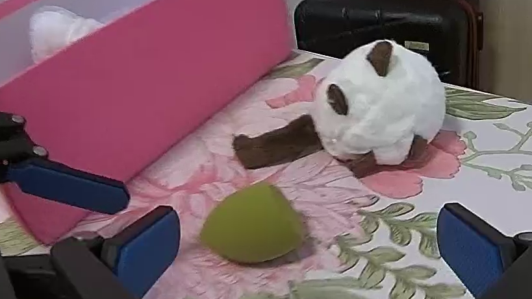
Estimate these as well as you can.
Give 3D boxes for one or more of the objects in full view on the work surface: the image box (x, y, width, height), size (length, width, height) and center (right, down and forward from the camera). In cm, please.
- green plush toy: [200, 184, 105, 80]; [5.4, 2.5, 3.4]; [-0.8, 4.4, 25.2] cm

